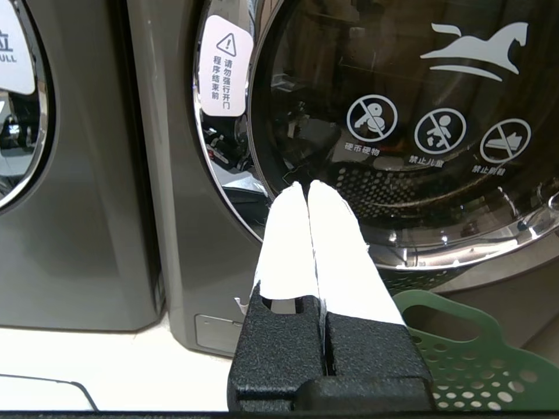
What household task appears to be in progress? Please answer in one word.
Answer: Laundry
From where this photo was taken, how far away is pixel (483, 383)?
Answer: Roughly 572 millimetres.
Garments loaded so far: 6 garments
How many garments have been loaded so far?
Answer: 6 garments
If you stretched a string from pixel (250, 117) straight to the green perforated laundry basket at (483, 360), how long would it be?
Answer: Roughly 472 millimetres.
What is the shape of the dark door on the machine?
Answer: The door is round.
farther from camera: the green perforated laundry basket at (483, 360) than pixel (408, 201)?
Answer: Yep.
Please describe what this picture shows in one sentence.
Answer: A gripper with white-tipped black fingers is positioned in front of a grey front-loading machine with a dark round door, with part of a green perforated basket at the lower right.
